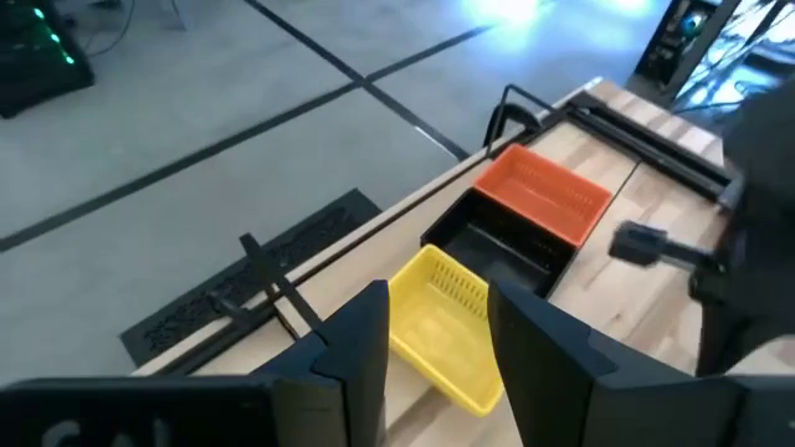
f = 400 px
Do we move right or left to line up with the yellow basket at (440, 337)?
Right
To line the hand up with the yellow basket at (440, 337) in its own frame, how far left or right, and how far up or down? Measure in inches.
1.4in right, 8.9in down
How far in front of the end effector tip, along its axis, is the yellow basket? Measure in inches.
Approx. 11.9in
